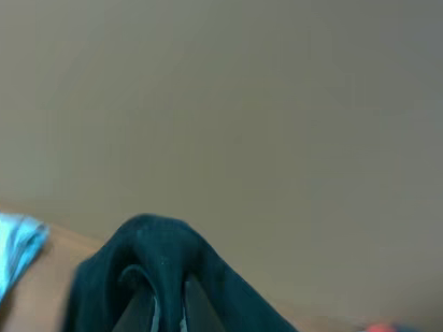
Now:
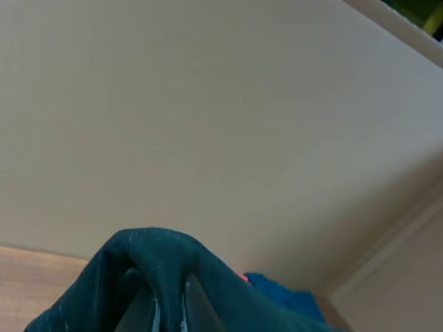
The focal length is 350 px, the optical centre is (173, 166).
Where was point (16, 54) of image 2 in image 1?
[134, 13]
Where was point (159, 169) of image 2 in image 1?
[295, 172]
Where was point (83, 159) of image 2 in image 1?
[199, 151]
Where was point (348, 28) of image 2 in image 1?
out of view
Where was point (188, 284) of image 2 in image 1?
on the gripper
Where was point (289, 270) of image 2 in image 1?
out of view
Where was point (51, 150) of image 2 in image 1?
[162, 137]
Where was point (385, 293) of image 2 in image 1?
out of view
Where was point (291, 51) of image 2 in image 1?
out of view
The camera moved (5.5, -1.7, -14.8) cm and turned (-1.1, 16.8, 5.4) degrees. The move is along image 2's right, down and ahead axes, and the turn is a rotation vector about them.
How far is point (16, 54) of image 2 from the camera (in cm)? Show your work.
Match in image 1: (134, 13)
Lens distortion: small
Without the rotation = (134, 13) rotated by (1.1, -16.8, -5.4) degrees = (6, 1)
Parallax in y = 1 - 54 = -53 px
Pixels from centre = 1 - 166 = -165 px
Depth = (focal length * move down - pixels from centre * move ahead) / parallax = (350 * (-1.7) - (-165) * (-14.8)) / (-53) = (-595 - 2442) / (-53) = -3037 / (-53) = 57.3 cm
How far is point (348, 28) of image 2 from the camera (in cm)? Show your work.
Match in image 1: out of view, so can't triangulate
Estimated depth: about 66.3 cm
